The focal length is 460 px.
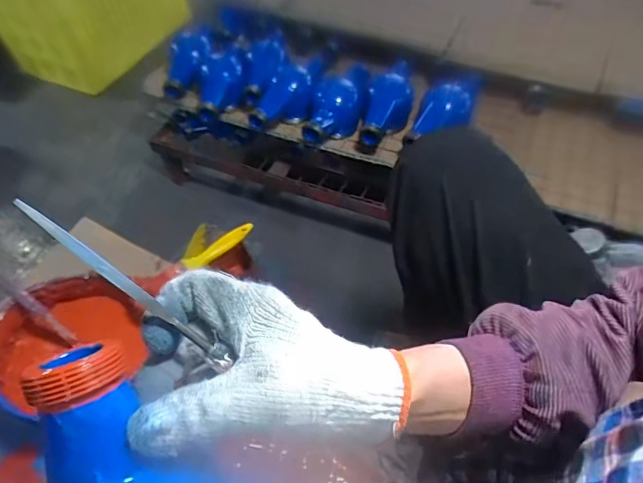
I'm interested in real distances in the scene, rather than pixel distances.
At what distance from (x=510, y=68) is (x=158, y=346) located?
815mm

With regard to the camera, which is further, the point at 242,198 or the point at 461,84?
the point at 242,198

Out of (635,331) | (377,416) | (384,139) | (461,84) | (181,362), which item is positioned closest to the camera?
(377,416)

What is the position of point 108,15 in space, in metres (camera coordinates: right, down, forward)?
(-0.509, -0.541, 1.107)

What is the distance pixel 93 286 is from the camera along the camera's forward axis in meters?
0.551

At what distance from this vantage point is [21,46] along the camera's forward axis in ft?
4.077

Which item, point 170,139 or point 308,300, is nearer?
point 308,300

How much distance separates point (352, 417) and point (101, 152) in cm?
101.9

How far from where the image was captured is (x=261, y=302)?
24.3 cm

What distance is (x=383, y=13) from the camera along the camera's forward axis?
2.602ft

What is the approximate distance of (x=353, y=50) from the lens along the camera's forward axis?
97.5 centimetres

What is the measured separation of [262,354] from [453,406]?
116 millimetres

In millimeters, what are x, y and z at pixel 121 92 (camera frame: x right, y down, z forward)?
(-559, -414, 1290)

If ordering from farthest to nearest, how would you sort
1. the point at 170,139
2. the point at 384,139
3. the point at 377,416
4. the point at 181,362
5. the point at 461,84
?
the point at 170,139 > the point at 384,139 > the point at 461,84 > the point at 181,362 > the point at 377,416

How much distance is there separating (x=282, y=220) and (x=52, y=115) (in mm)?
870

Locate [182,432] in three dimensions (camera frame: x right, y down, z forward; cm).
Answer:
(-6.2, 8.5, 20.6)

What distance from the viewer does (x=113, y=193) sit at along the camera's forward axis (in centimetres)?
104.7

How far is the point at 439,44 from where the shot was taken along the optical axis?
2.724 feet

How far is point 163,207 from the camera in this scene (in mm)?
1063

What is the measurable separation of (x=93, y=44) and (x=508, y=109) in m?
1.023

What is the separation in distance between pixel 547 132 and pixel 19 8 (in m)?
1.254

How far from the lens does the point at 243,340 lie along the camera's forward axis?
0.778ft

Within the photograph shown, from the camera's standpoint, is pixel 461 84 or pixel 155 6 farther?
pixel 155 6
